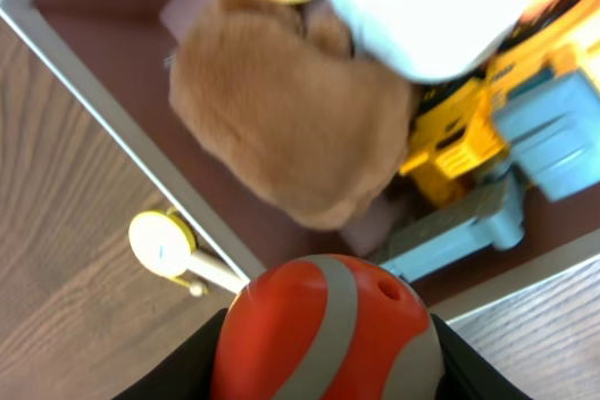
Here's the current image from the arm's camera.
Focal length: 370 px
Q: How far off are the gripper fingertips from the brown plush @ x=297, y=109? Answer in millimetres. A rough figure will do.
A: Close to 73 millimetres.
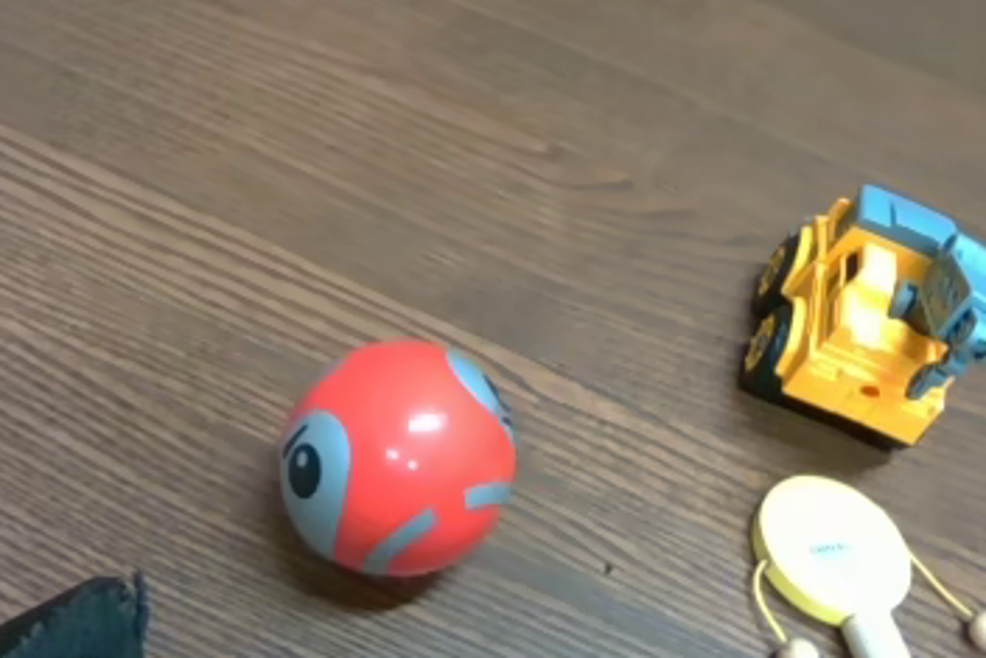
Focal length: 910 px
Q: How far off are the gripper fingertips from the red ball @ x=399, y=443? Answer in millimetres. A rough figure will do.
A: Close to 120 millimetres.
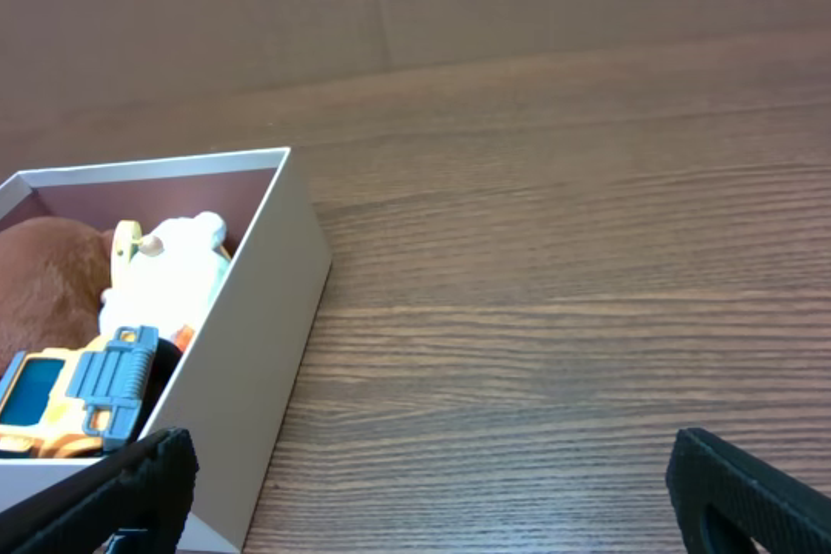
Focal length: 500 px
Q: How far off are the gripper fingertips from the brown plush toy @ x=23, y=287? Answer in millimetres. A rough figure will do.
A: Close to 272 millimetres.
